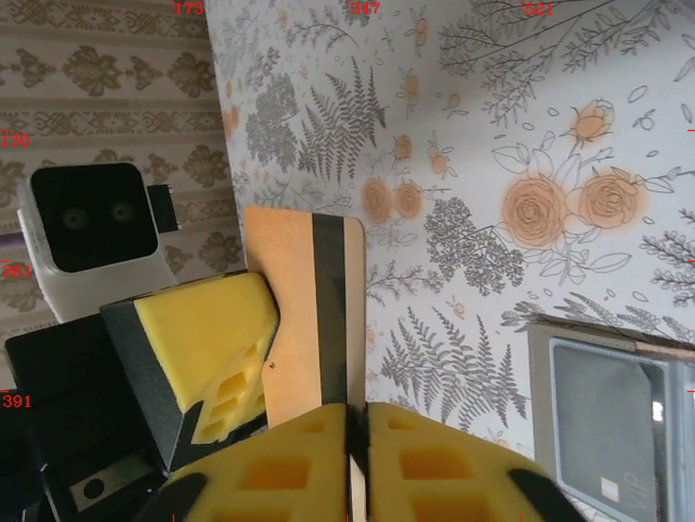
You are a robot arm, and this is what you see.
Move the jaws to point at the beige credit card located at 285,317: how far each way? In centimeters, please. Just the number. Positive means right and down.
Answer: (-1.9, -1.0)
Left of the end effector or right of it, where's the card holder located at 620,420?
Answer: right
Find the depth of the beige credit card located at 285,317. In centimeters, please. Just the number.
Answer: 11.4
